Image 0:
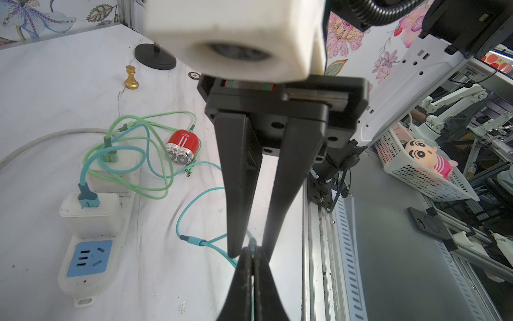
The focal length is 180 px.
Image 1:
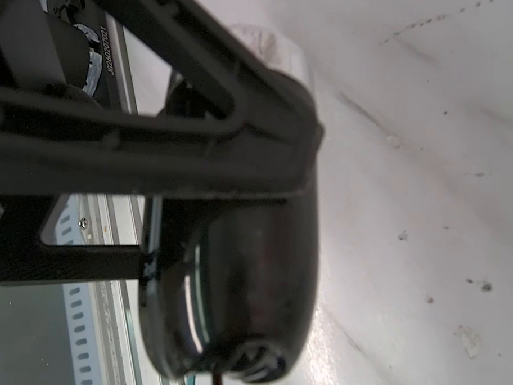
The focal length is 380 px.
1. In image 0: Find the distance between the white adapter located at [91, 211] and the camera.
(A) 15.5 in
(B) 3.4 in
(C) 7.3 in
(C) 7.3 in
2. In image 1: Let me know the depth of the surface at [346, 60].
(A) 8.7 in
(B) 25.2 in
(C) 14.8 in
(A) 8.7 in
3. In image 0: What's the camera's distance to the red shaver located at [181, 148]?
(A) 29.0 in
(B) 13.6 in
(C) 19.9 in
(B) 13.6 in
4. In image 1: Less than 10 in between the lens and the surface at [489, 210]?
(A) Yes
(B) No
(A) Yes
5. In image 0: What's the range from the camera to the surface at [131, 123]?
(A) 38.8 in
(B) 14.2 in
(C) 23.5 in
(B) 14.2 in
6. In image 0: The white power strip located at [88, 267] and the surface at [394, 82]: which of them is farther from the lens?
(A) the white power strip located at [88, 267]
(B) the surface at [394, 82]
(B) the surface at [394, 82]
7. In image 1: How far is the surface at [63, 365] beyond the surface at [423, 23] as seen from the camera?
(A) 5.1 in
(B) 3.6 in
(A) 5.1 in
